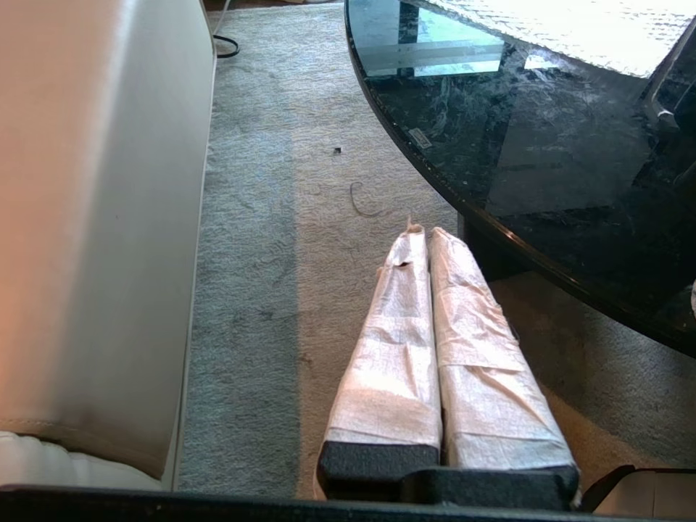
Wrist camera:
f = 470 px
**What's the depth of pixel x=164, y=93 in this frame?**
about 24 in

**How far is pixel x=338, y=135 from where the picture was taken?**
about 41 in

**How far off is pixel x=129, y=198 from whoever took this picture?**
about 19 in

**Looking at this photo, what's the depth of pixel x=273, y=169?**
about 39 in

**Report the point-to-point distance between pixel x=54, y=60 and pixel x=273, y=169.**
about 21 in

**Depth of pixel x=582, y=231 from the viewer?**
about 13 in

